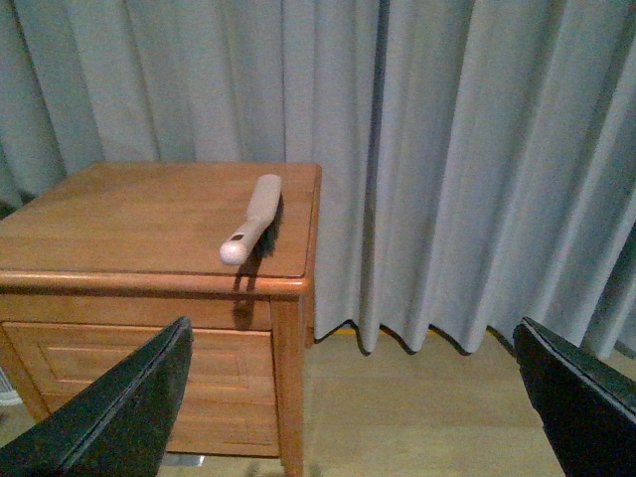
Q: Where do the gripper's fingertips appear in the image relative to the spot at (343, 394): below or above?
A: Above.
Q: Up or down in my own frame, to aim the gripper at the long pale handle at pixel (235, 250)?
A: Down.
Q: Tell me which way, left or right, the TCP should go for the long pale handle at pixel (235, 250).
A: Left.
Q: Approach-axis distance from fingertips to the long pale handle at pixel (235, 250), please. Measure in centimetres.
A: 24.1 cm.
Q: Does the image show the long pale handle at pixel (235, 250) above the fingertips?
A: Yes.
